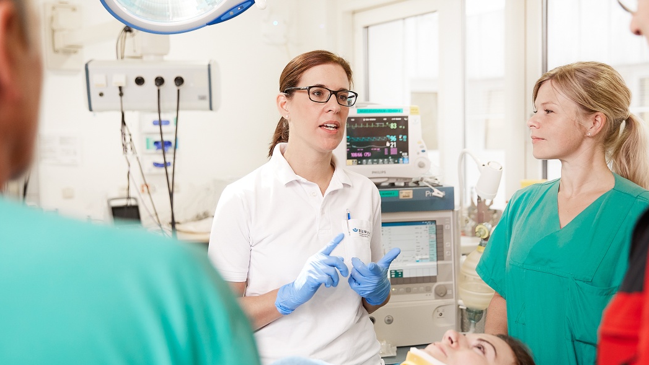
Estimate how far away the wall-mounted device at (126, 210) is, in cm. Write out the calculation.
Opposite edges: (109, 210), (139, 210)
Real span ≈ 16.7 cm
Apparent span = 139 - 109 = 30 px
Focal length ≈ 590 px
Distance = focal length · real span / apparent span = 590 · 16.7 / 30 = 328.4 cm
